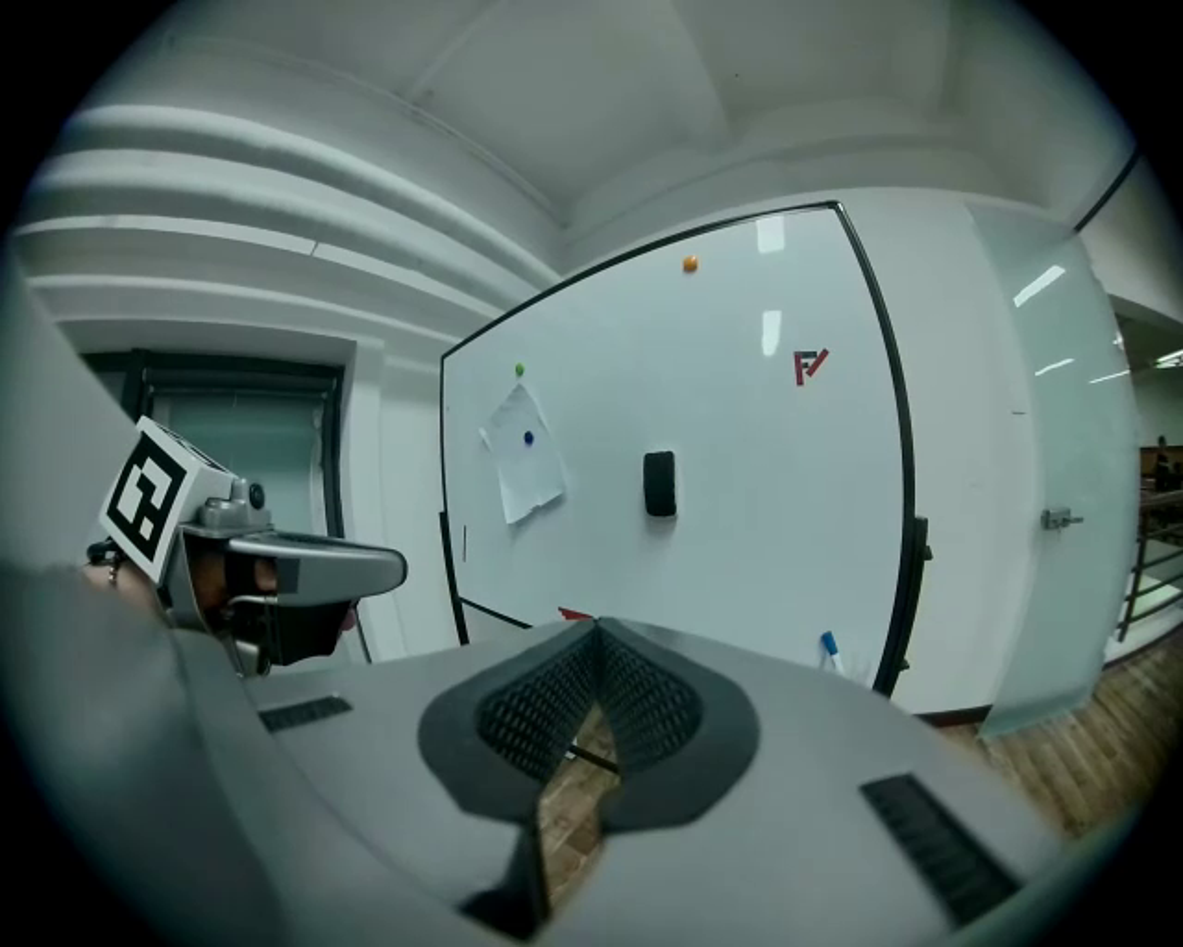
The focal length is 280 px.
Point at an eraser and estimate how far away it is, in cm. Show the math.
Location: (660, 483)
Opposite edges: (659, 452), (659, 516)
Size in the image = 516 − 452 = 64 px
Actual size ≈ 11.3 cm
Distance = focal length × actual size ÷ size in the image = 280 × 11.3 ÷ 64 = 49.4 cm
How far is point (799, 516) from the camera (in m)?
0.384
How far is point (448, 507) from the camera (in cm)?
91.2
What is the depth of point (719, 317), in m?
0.435
